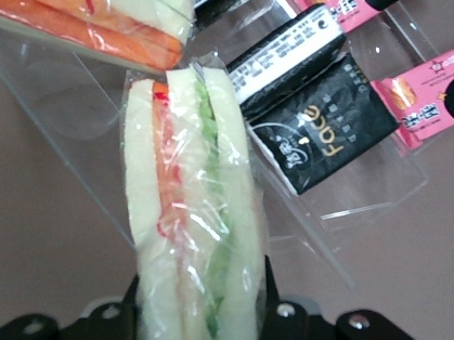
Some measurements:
**Can you estimate how wide the black packet located at (336, 118) actually is in inches?**
A gripper closing on the black packet located at (336, 118) needs an opening of about 2.7 in.

